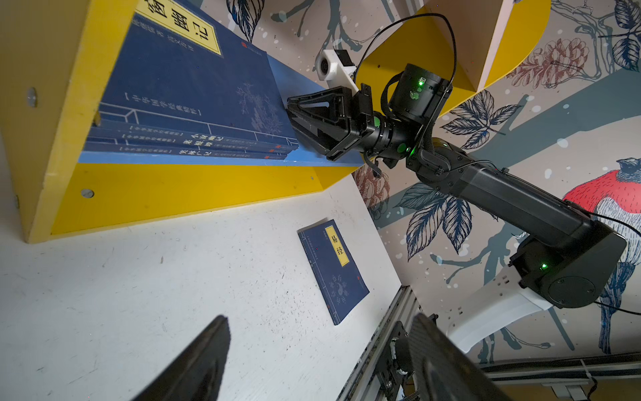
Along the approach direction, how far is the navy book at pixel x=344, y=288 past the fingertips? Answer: Approx. 295 millimeters.
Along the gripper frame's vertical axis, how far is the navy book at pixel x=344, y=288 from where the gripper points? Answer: It's 306 millimeters down.
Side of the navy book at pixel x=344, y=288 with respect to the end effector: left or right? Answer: Right, as far as I can tell.
